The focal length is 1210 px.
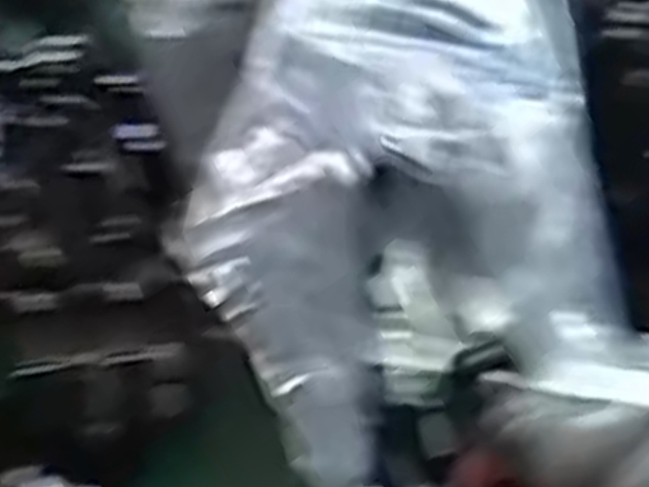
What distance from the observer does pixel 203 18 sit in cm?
48.7

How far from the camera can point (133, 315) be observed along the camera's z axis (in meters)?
0.463

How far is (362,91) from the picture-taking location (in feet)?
1.206

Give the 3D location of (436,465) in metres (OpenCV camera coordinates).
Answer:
(0.040, 0.079, 0.428)

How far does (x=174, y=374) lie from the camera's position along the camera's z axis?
430 millimetres

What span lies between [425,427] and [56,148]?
181 millimetres

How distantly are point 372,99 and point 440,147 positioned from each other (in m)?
0.025

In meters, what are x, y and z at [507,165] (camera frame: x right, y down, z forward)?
(0.060, -0.025, 0.397)

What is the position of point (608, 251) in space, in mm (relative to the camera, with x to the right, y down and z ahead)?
(97, 3, 413)

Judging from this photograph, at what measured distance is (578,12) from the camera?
19.32 inches

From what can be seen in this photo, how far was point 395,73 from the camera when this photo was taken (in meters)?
0.381

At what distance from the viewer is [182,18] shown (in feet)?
1.618

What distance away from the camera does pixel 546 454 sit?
36.4cm

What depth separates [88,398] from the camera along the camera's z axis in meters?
0.405
